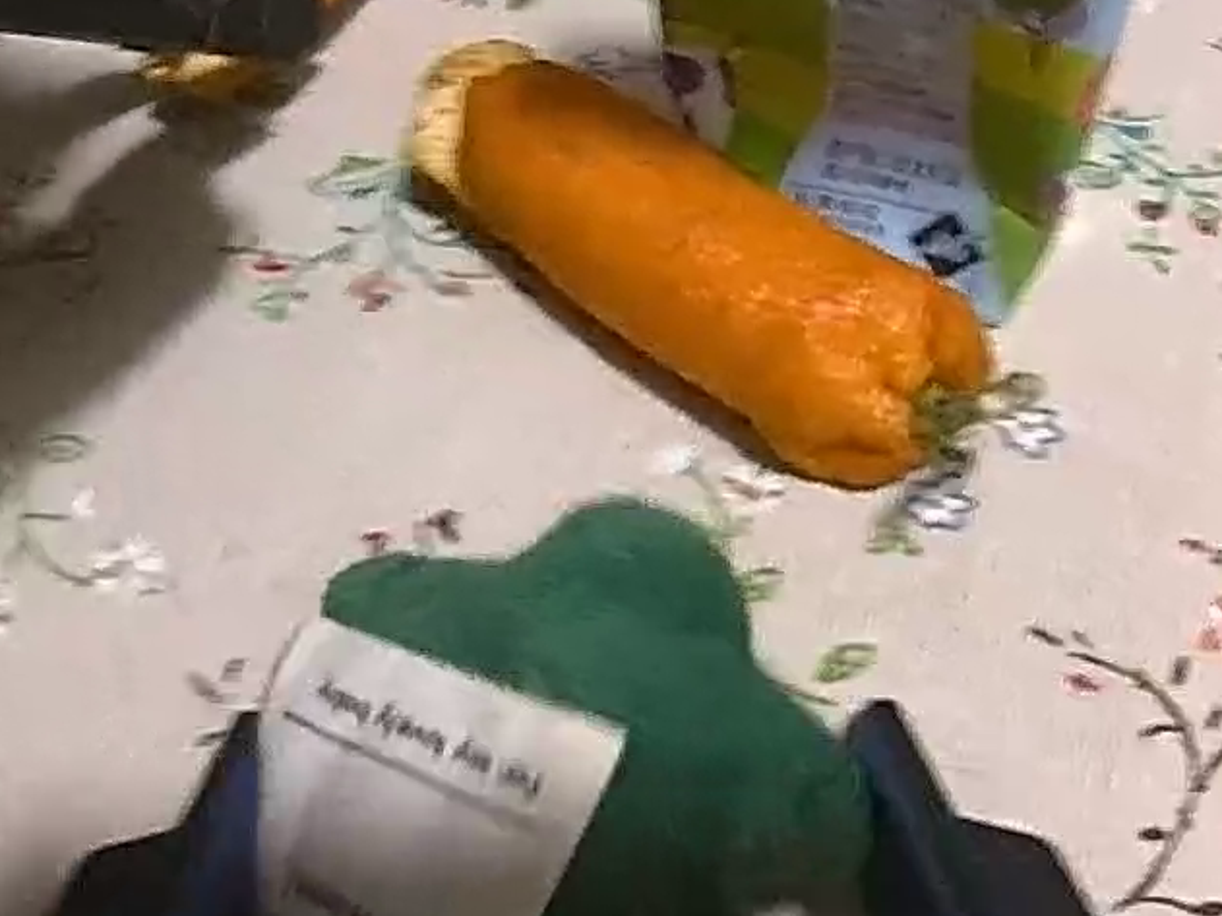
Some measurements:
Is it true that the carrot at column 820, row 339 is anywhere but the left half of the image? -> Yes
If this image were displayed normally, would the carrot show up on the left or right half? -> Right
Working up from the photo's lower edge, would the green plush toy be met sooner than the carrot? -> Yes
